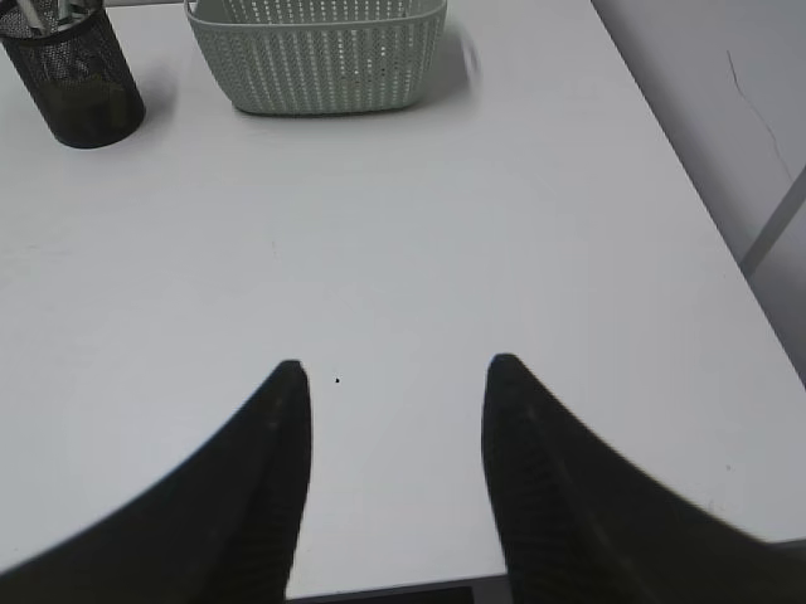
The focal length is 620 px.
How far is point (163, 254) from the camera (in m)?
0.428
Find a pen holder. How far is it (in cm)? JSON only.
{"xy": [77, 87], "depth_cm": 46.3}
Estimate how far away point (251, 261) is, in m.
0.424
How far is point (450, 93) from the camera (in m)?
0.537
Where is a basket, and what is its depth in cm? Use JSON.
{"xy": [316, 57], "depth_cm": 46.1}
